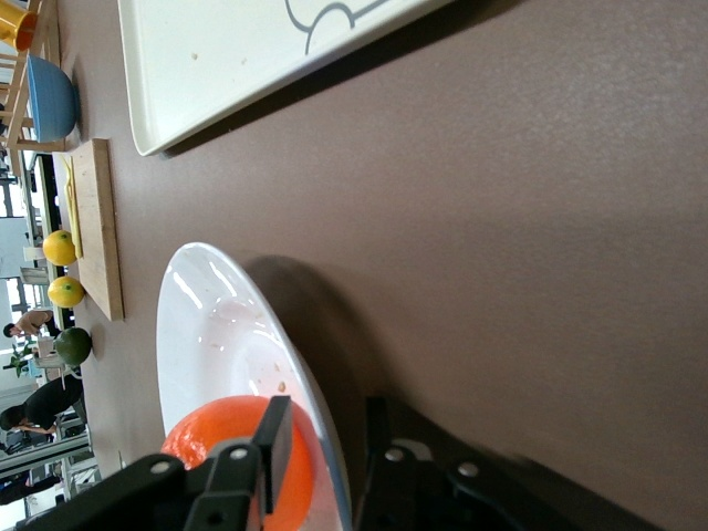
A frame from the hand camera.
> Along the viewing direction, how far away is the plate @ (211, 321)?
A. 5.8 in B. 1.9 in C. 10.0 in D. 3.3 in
C
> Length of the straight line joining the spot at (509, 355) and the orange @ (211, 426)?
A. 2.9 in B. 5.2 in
B
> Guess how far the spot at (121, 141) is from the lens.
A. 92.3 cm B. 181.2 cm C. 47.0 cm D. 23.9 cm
C
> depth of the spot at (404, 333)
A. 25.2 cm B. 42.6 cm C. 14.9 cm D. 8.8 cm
C
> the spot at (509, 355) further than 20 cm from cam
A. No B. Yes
A
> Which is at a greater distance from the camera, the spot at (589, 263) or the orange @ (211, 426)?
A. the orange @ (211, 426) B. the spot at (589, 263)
A
